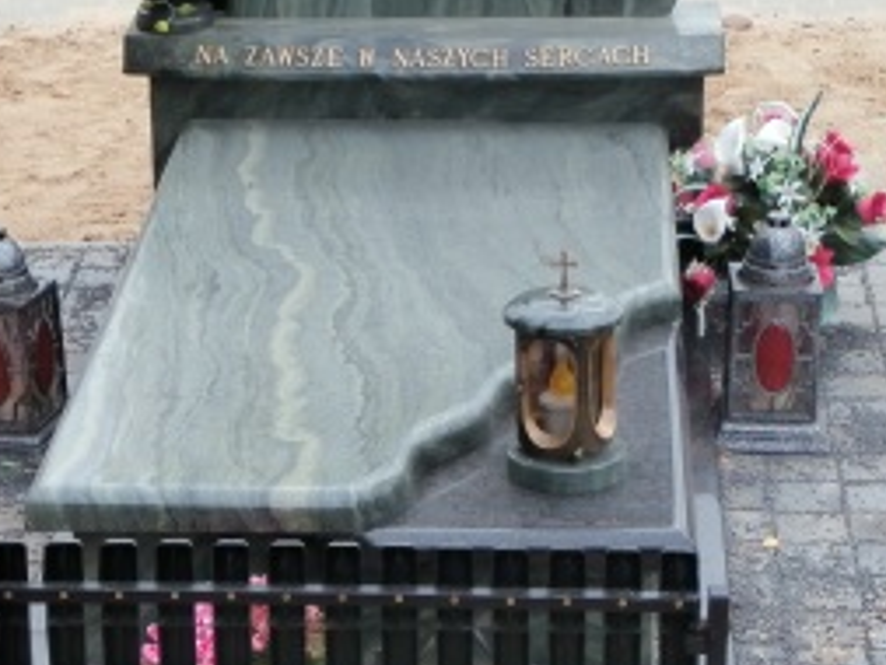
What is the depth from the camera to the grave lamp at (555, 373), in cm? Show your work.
Edges: (564, 251), (564, 495)
Actual size across the view ≈ 29.4 cm
Size in pixels = 495 - 251 = 244 px
Focal length ≈ 3040 px
Depth = focal length · actual size / size in pixels = 3040 · 29.4 / 244 = 366.3 cm
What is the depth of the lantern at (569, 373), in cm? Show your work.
Edges: (564, 251), (564, 495)
Actual size across the view ≈ 29.5 cm
Size in pixels = 495 - 251 = 244 px
Depth = focal length · actual size / size in pixels = 3040 · 29.5 / 244 = 367.5 cm
